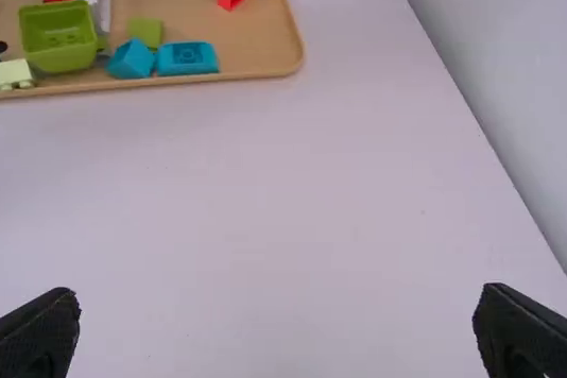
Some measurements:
### Left/right offset of the green plastic box @ [59, 43] with respect to the end effector?
From here, 21.8 cm to the left.

### How far past the fingertips, in the pointing direction, is the green plastic box @ [59, 43]?
It's 34.7 cm.

